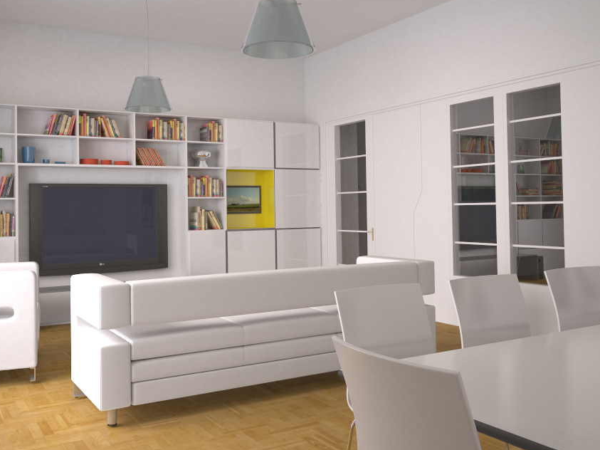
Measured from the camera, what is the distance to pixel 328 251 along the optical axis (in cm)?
886

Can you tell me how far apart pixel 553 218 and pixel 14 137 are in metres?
5.70

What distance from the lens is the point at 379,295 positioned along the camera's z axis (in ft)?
9.38

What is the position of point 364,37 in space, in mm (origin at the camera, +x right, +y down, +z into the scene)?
(834, -2414, 8034)

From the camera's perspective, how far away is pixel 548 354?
2.41m

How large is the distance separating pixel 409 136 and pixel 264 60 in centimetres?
272

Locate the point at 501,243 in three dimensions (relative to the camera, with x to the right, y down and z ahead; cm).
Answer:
(199, 18, 629)

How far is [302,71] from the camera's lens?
9.28m

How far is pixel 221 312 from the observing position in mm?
4064

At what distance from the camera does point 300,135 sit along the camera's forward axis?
882 centimetres

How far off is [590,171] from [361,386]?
177 inches

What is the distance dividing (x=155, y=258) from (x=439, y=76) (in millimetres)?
4083

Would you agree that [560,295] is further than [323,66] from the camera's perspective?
No

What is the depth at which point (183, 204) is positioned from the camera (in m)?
8.05

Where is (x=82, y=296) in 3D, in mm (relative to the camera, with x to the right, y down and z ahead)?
(-1381, 454, 4011)

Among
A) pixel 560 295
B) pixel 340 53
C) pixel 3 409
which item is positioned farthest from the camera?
pixel 340 53

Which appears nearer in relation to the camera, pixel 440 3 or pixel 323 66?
pixel 440 3

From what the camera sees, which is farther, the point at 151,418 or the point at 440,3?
the point at 440,3

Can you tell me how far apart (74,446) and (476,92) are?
4999 millimetres

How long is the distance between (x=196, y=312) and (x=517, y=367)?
7.34 feet

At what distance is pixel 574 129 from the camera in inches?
219

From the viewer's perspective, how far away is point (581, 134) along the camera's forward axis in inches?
216

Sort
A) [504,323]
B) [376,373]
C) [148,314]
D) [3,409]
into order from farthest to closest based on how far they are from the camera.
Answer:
1. [3,409]
2. [148,314]
3. [504,323]
4. [376,373]
